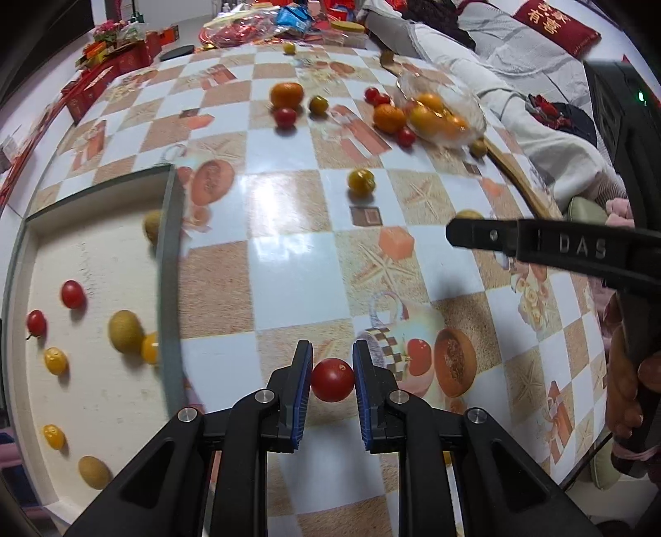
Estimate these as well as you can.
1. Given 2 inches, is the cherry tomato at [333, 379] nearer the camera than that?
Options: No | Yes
No
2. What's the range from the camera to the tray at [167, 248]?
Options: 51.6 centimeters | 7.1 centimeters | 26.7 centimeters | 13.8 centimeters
13.8 centimeters
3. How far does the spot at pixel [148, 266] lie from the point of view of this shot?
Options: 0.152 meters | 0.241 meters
0.152 meters
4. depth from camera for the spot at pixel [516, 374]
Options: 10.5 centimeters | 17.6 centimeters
17.6 centimeters
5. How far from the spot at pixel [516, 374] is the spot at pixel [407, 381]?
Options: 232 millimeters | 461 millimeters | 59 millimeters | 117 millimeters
117 millimeters
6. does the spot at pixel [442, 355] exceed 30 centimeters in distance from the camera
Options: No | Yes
No
